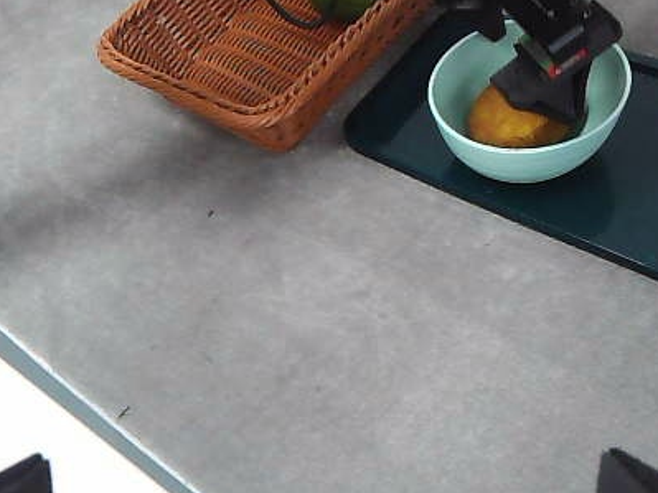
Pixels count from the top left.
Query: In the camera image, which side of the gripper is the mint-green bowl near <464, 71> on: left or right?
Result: right
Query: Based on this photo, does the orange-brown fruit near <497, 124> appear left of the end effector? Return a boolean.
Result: false
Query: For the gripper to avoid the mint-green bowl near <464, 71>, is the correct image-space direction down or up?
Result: down
